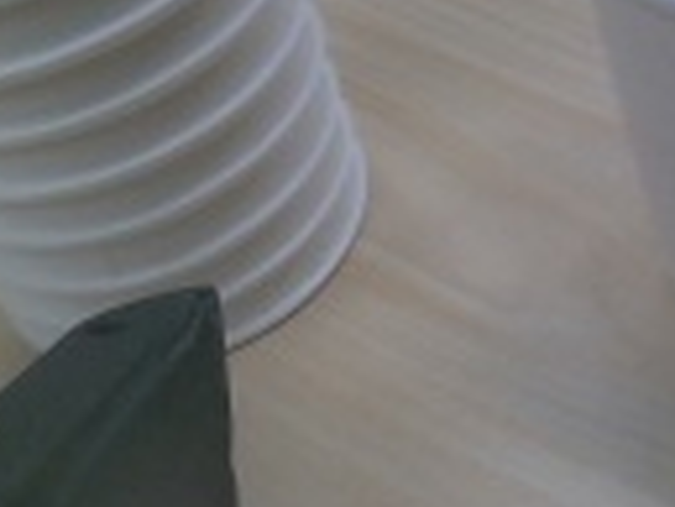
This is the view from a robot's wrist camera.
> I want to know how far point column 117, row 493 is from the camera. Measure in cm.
8.1 cm
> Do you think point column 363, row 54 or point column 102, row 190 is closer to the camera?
point column 102, row 190
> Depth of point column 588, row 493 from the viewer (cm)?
20.3 cm
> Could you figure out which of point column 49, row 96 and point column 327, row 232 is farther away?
point column 327, row 232
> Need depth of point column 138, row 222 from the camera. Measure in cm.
22.0 cm
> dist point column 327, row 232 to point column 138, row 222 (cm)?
4.4 cm
